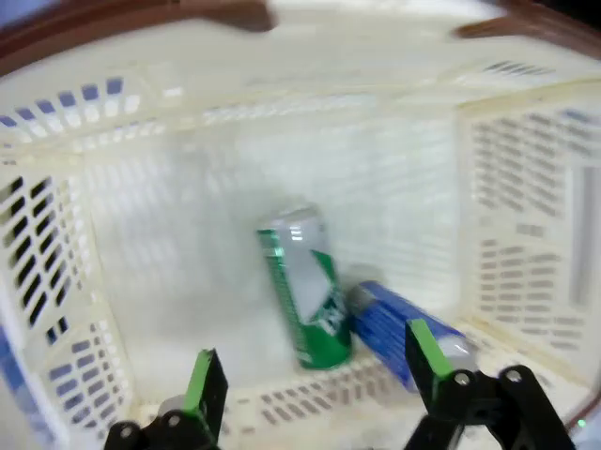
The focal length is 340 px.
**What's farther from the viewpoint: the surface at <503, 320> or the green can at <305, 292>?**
The surface at <503, 320>.

